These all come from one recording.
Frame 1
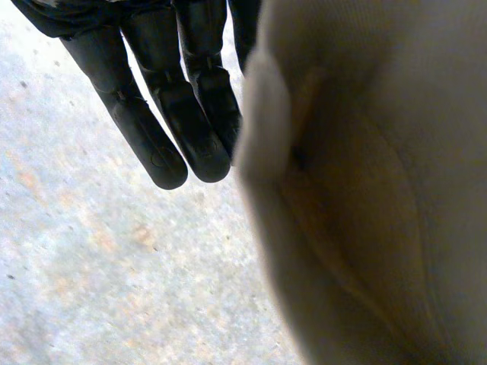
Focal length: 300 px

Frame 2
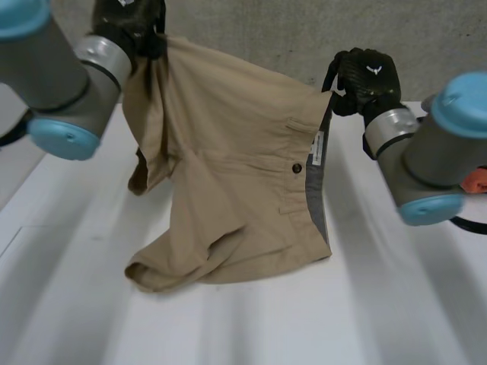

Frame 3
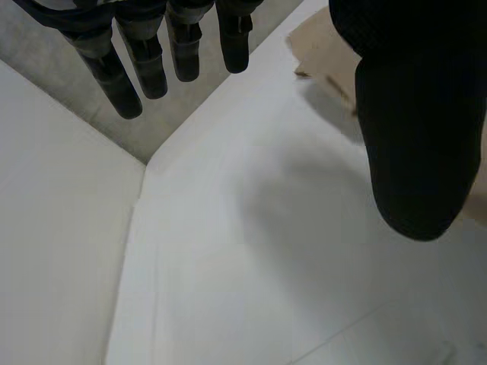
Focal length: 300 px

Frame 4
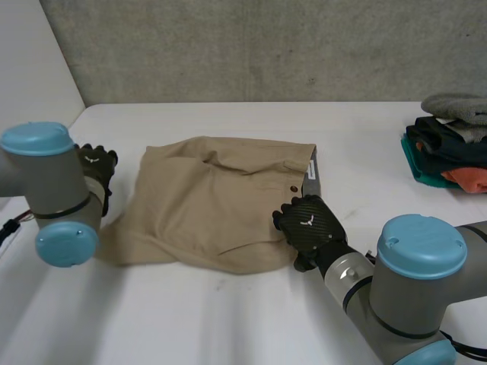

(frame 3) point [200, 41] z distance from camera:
561 mm.
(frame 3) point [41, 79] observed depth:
528 mm.
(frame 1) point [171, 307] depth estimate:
481 mm.
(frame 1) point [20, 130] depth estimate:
496 mm.
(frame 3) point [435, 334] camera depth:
124 mm.
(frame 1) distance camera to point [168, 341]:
472 mm.
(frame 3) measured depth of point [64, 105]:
561 mm.
